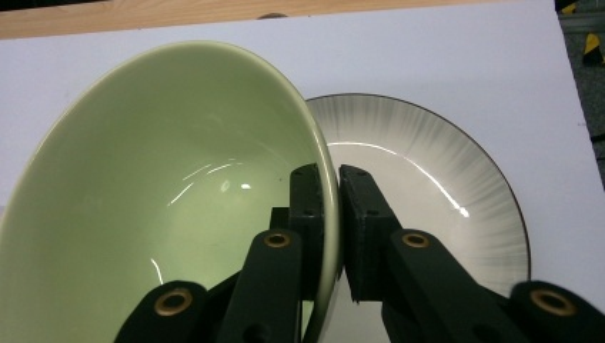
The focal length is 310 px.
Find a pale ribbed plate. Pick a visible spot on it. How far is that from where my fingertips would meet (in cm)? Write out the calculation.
Where the fingertips would meet: at (326, 195), depth ≈ 11.2 cm
Pale ribbed plate: at (441, 182), depth ≈ 18.2 cm
Forward = object depth − fingertip depth = 18.2 − 11.2 = 7.0 cm
Right of the fingertips ≈ 7.4 cm
Down from the fingertips ≈ -0.2 cm
Straight-line distance = √(forward² + right² + down²) = √(7.0² + 7.4² + (-0.2)²) = 10.2 cm
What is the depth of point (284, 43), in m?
0.284
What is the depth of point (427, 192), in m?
0.184
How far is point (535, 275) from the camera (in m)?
0.160
